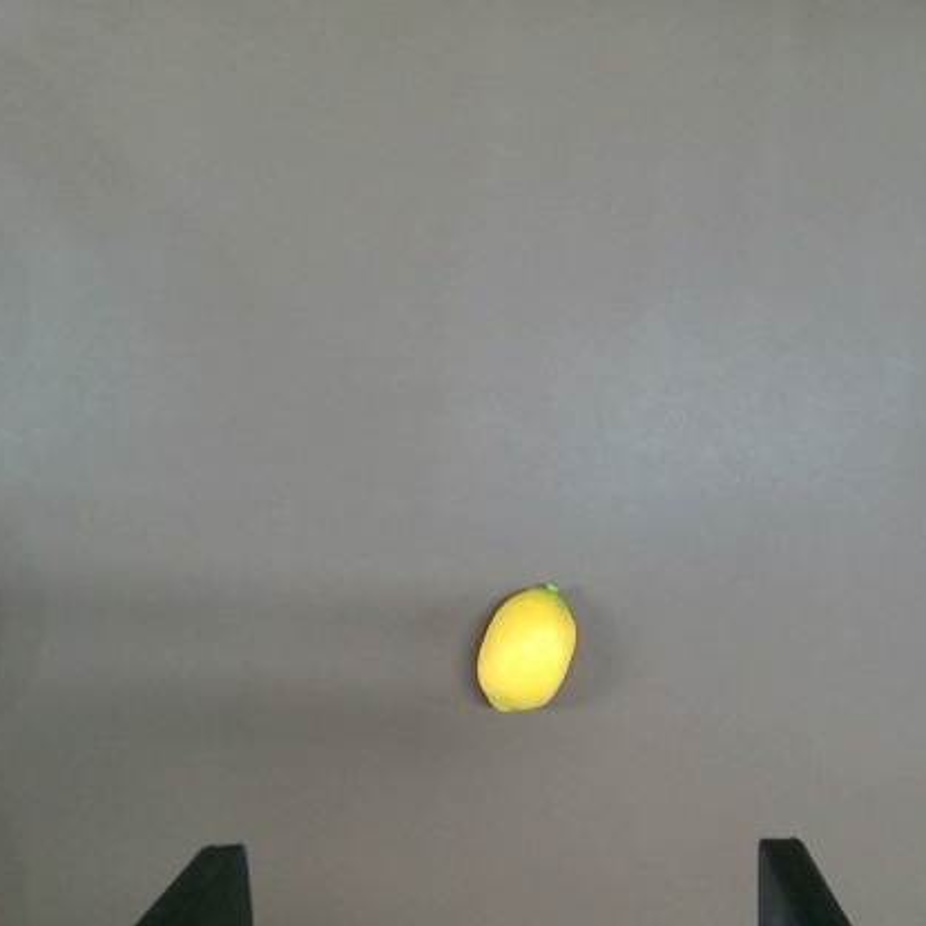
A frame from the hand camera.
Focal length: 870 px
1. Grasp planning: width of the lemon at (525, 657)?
roughly 0.064 meters
